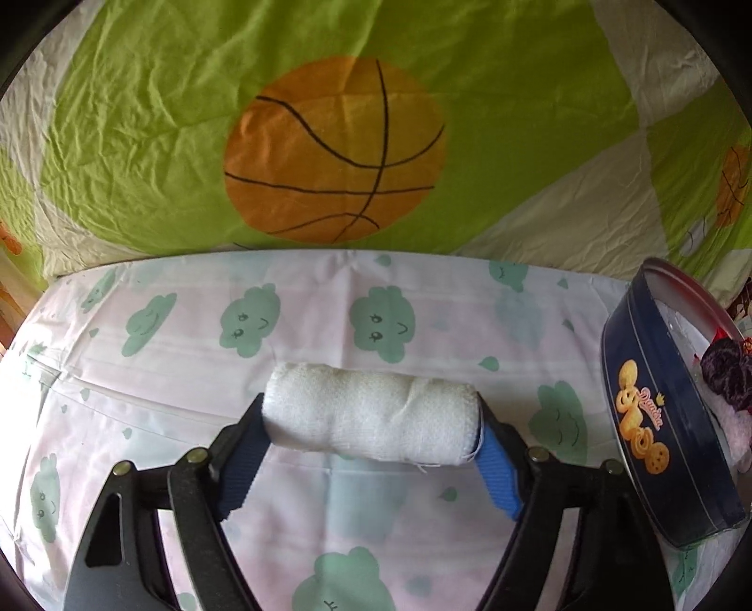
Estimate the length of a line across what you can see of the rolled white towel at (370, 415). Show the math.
Real size ≈ 3.2 cm
Edges: (365, 459), (377, 371)
Apparent size = √((377 - 365)² + (459 - 371)²) = 89 px
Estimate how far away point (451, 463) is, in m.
0.092
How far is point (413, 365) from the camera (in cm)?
16.8
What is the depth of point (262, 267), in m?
0.225
